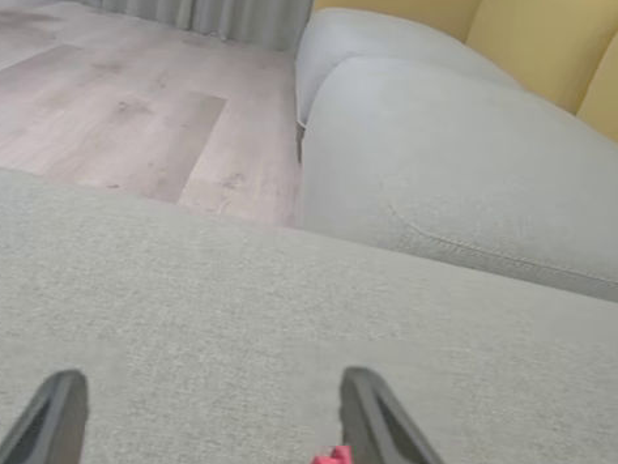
### farther from camera: the point at (165,68) or the point at (242,161)? Use a full sentence.
Of the two, the point at (165,68) and the point at (242,161), the farther is the point at (165,68).

### Estimate the distance that separates the point at (519,174) and the point at (165,68). Use a full sentence.
From the point at (519,174) to the point at (165,68) it is 2.08 m.

### From the camera's viewpoint, is the point at (469,17) closer in than the point at (527,186)?
nope

### Which of these is closer to the viewer: the point at (519,174) or the point at (222,0)? Use a full sentence.
Of the two, the point at (519,174) and the point at (222,0), the one nearest the camera is the point at (519,174).

### Find the depth of the point at (614,286). Use a full sentence.
Seen from the camera, the point at (614,286) lies at a depth of 0.68 m.

### Not the pixel distance, the real one: how far is the point at (222,0) from the point at (614,286)? Use a full sentence.
The distance from the point at (222,0) to the point at (614,286) is 3.36 m.

### Work out how far the point at (527,186) is from the point at (242,161). Use a full sentence.
The point at (527,186) and the point at (242,161) sit about 1.12 m from each other.

